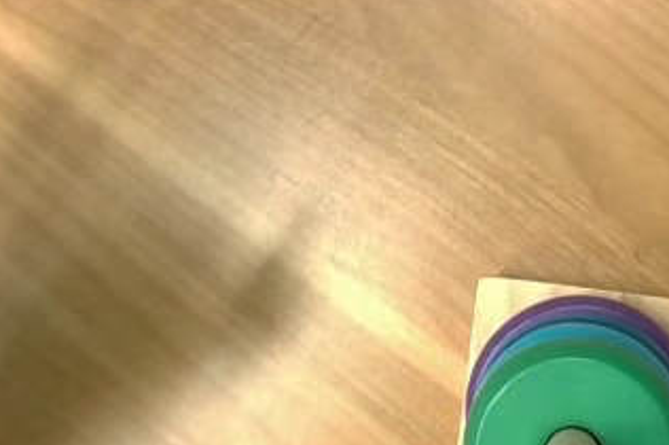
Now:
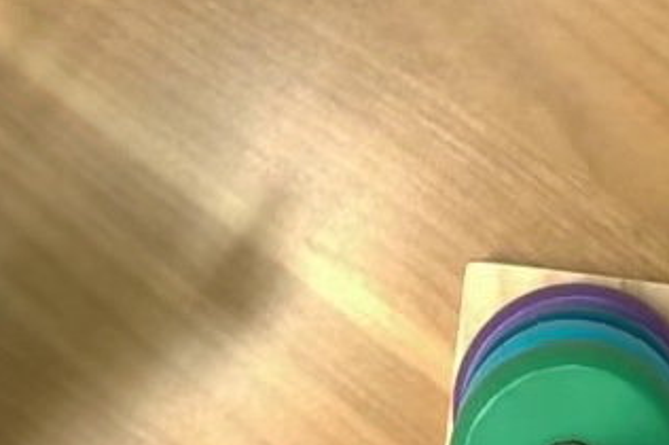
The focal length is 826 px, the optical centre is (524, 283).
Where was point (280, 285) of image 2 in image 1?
[305, 299]
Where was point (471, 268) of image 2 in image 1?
[482, 283]
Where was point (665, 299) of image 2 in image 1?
[662, 310]
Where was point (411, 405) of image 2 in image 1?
[426, 412]
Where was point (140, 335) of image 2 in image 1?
[174, 347]
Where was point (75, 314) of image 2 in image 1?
[114, 327]
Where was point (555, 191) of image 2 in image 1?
[560, 215]
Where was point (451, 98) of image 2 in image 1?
[466, 129]
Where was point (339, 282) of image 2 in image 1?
[360, 298]
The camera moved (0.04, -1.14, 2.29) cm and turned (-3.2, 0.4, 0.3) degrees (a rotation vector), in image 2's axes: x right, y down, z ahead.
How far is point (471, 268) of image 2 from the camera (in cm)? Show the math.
In image 1: (482, 283)
Lens distortion: small
Without the rotation = (482, 283) rotated by (3.2, -0.4, -0.3) degrees = (476, 237)
Disparity in y = 237 - 268 = -31 px
Pixels from centre = 237 - 283 = -46 px
Depth = (focal length * move down - pixels from centre * move ahead) / disparity = (826 * (-1.14) - (-46) * 2.29) / (-31) = (-941.64 - (-105.34)) / (-31) = -836.3 / (-31) = 27.0 cm
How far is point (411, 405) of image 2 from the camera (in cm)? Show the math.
In image 1: (426, 412)
Lens distortion: small
Without the rotation = (426, 412) rotated by (3.2, -0.4, -0.3) degrees = (421, 366)
Disparity in y = 366 - 405 = -39 px
Pixels from centre = 366 - 283 = 83 px
Depth = (focal length * move down - pixels from centre * move ahead) / disparity = (826 * (-1.14) - 83 * 2.29) / (-39) = (-941.64 - 190.07) / (-39) = -1131.71 / (-39) = 29.0 cm
